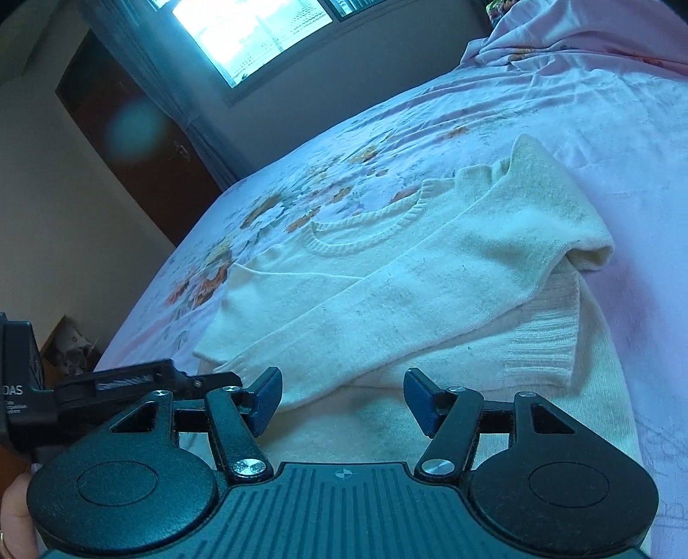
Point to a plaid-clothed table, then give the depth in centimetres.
The camera can't see the plaid-clothed table from here.
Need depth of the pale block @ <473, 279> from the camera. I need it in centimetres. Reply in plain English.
I don't see a pale block.
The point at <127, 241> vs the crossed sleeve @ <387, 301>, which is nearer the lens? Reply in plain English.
The nearer to the camera, of the point at <127, 241> and the crossed sleeve @ <387, 301>, is the crossed sleeve @ <387, 301>.
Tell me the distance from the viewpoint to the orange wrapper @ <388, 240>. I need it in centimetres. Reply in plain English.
No orange wrapper in view, so I can't say.
